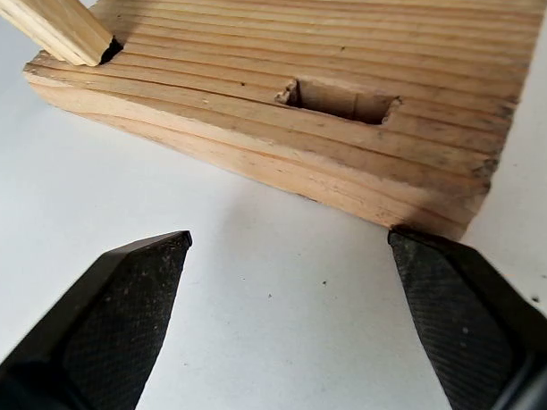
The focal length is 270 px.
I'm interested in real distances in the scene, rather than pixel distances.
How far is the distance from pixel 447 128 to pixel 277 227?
6.6cm

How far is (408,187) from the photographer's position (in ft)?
0.239

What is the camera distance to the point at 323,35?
112 millimetres

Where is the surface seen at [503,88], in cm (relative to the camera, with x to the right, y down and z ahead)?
(6.8, -3.4, 8.0)

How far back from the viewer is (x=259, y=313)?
0.096m

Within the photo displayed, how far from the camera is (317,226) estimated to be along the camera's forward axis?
0.107m

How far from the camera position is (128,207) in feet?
0.429

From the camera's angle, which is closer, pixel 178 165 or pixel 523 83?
pixel 523 83

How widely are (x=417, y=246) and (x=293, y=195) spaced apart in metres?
0.055

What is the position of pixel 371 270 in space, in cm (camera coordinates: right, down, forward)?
(3.5, 2.3, 9.5)

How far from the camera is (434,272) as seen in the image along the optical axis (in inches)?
2.61

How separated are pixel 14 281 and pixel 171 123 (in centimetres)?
10.2

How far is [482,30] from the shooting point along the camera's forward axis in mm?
94

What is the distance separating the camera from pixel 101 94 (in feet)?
0.426

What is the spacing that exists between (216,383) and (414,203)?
0.279ft

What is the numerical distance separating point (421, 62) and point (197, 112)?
81mm

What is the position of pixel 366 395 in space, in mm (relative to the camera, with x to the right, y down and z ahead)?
(27, 56, 77)

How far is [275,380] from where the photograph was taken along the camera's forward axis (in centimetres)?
8.4

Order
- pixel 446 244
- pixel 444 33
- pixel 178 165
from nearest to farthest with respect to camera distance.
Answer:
1. pixel 446 244
2. pixel 444 33
3. pixel 178 165

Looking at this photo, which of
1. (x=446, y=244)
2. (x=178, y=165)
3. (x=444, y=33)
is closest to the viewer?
(x=446, y=244)

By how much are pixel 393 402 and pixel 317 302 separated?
0.115 ft

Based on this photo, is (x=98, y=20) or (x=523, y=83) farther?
(x=98, y=20)

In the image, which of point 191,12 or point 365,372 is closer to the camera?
point 365,372
